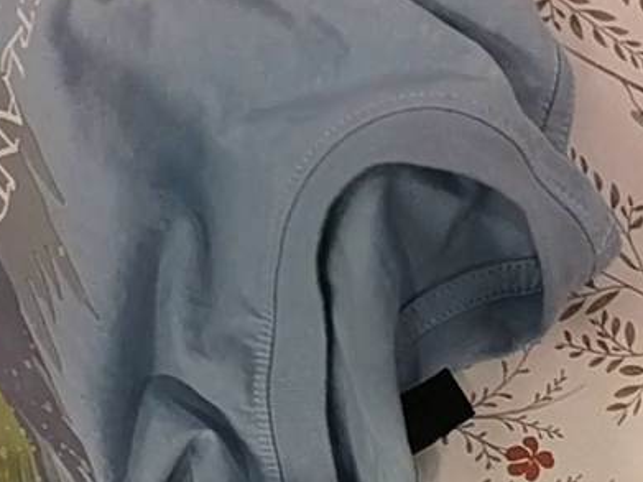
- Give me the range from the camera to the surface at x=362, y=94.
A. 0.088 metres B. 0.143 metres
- B.
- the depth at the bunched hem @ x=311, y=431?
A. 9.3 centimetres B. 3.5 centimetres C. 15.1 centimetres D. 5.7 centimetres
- C.
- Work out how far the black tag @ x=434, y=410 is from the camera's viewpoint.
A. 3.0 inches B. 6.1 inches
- B.
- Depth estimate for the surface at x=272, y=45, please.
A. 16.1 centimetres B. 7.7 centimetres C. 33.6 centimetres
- A.
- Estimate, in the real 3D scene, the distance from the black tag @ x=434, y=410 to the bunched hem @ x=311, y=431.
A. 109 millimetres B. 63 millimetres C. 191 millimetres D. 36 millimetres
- D.
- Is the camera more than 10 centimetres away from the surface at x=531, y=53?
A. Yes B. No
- A.
